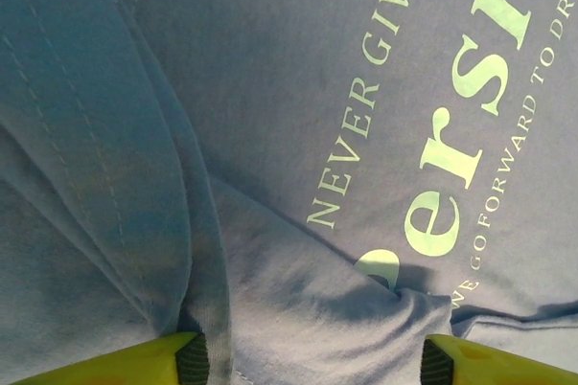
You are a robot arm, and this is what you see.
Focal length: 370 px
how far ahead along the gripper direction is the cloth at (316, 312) 2.6 cm
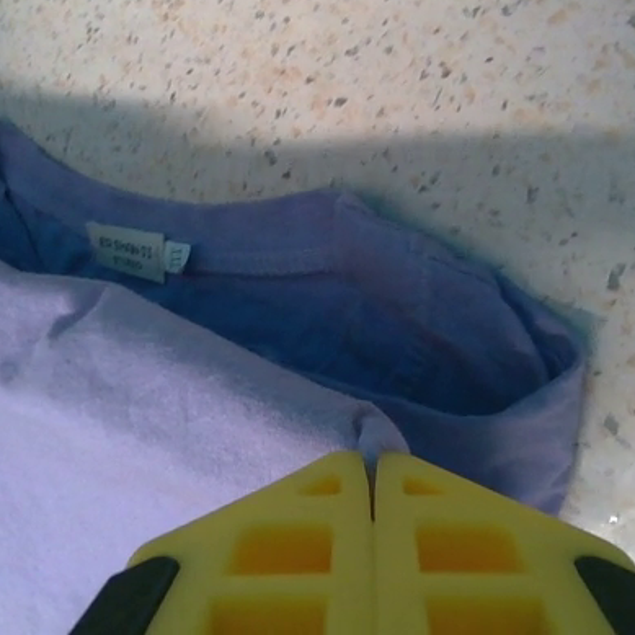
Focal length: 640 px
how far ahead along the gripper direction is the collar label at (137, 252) 11.9 cm
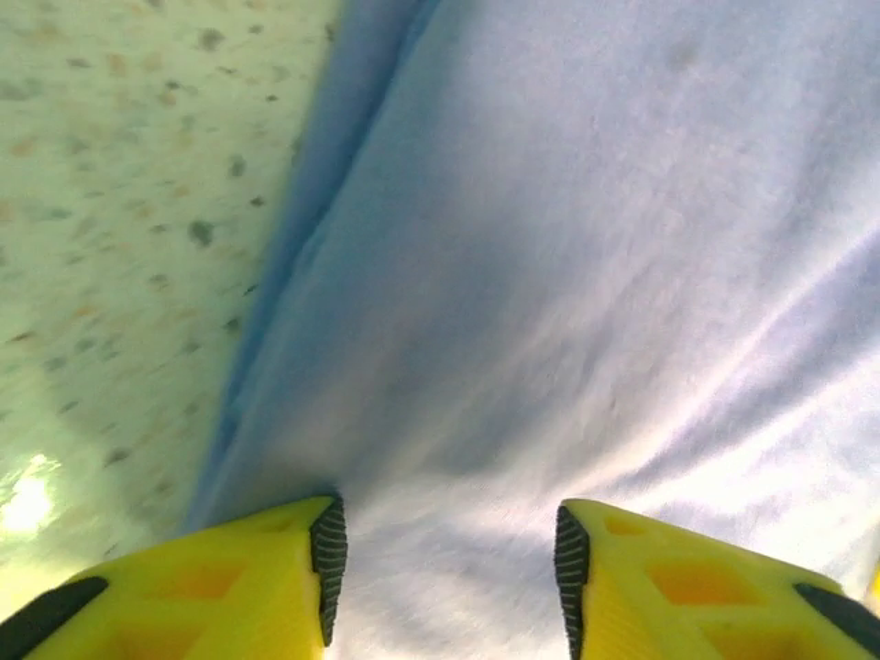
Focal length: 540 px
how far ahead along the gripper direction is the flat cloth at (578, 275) 4.0 cm
